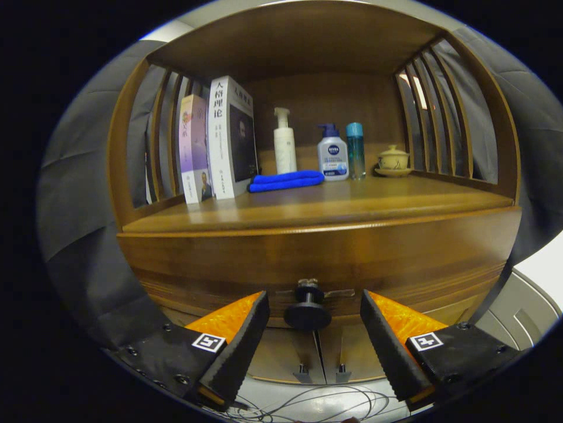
How far away does point (443, 116) sit from the point where this was shot in cm?
22.0 cm
What is the distance between the camera and point (241, 136) in cm?
35.6 cm
What's the depth of the closed drawer at (319, 264) in this frame in cm?
15.3 cm
What's the range from the camera to point (297, 229) in cm?
15.1 cm
